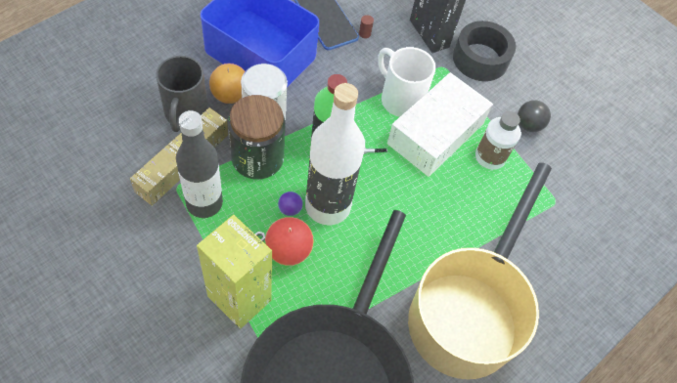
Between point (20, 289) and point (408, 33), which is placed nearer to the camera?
point (20, 289)

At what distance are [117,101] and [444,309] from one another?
0.66 metres

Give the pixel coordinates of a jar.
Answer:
[256,136]

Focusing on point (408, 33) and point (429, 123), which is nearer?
point (429, 123)

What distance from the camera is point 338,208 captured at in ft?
3.49

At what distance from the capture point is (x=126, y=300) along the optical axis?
1017 mm

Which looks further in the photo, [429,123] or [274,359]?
[429,123]

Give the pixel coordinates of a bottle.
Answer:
(198, 168)

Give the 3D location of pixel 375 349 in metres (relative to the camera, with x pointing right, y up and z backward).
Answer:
(0.054, -0.231, -1.004)

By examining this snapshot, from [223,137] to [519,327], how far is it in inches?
22.42

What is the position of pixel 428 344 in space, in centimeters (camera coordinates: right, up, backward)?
(12.7, -21.4, -96.2)

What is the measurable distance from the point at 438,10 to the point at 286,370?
2.237ft

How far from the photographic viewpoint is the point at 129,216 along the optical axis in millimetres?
1084

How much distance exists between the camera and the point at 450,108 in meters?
1.17

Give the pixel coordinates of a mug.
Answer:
[409, 69]

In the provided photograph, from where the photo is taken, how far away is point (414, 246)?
1.10m

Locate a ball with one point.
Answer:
[290,203]

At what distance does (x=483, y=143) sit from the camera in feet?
3.79

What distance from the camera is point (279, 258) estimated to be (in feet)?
3.37

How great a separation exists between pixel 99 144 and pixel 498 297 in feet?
2.30

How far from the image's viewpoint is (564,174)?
3.930 ft
